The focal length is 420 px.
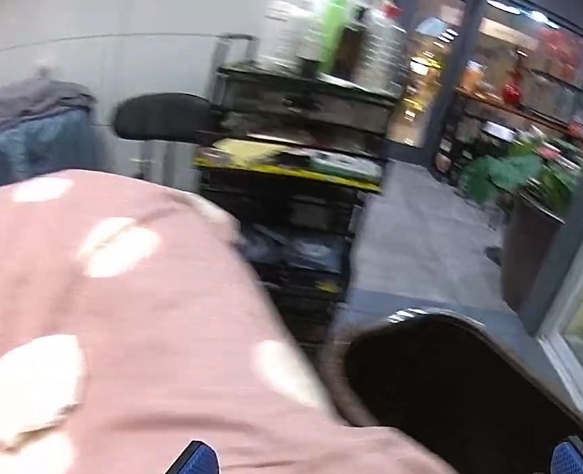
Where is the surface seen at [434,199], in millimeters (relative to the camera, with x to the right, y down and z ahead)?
(1187, -345, 3397)

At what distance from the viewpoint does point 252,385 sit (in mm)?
216

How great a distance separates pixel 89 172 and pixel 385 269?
1823 mm

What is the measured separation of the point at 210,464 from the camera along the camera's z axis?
0.335 ft

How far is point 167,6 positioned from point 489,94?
377.8 cm

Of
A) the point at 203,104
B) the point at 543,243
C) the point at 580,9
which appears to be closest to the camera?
the point at 203,104

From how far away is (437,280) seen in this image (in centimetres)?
210.5

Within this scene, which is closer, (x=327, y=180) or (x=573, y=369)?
(x=327, y=180)

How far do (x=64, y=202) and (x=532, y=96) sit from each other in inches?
182.49

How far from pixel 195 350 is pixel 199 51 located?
1146mm

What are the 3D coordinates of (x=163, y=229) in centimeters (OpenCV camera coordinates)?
(-11.4, -1.1, 36.2)

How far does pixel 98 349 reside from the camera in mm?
255

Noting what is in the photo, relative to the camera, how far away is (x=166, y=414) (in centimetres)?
19.2

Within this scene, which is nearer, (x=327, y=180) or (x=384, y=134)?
(x=327, y=180)

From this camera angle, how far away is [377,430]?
0.673ft

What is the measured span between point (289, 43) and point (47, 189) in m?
0.590

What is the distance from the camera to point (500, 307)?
1964mm

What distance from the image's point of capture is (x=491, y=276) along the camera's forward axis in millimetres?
2267

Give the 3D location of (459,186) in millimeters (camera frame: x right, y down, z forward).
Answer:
(1638, -552, 3929)

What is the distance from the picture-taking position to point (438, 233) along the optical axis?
2707 mm

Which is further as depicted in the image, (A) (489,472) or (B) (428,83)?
(B) (428,83)

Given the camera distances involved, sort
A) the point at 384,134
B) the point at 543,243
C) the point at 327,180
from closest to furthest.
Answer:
the point at 327,180 → the point at 384,134 → the point at 543,243

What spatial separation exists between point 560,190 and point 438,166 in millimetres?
2411
